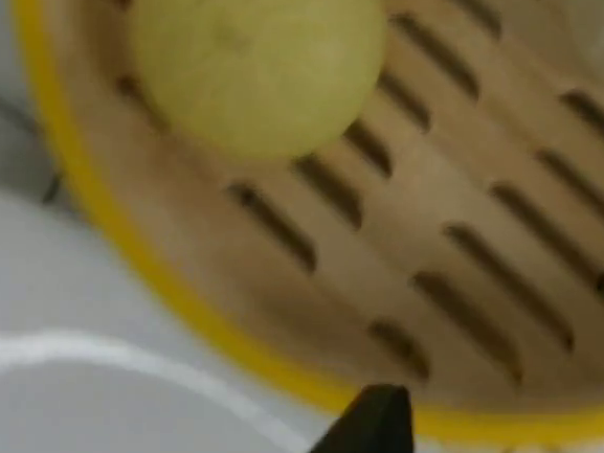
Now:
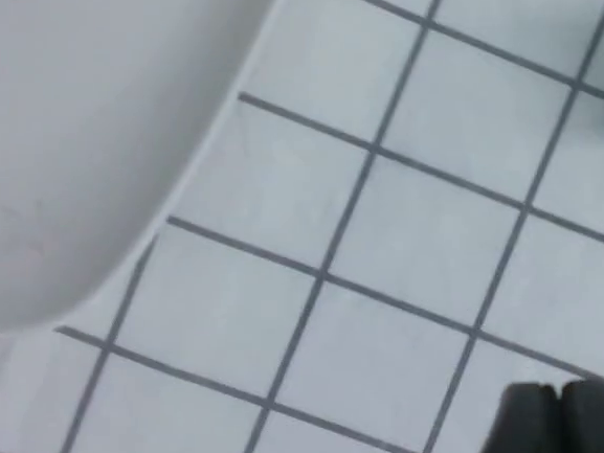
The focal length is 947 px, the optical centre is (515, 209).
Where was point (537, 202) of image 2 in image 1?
out of view
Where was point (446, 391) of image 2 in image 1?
out of view
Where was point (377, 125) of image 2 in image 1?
out of view
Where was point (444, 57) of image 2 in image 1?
out of view
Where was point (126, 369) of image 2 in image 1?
out of view
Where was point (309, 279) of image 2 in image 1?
out of view
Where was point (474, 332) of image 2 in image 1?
out of view
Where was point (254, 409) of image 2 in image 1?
out of view
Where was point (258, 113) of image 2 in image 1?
out of view
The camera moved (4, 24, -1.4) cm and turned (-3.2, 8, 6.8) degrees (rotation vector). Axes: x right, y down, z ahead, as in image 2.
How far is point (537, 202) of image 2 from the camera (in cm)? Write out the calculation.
Same point in image 1: out of view, so can't triangulate
Depth by eye: about 28.6 cm
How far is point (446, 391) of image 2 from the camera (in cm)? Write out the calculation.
Same point in image 1: out of view, so can't triangulate
Depth by eye: about 28.4 cm
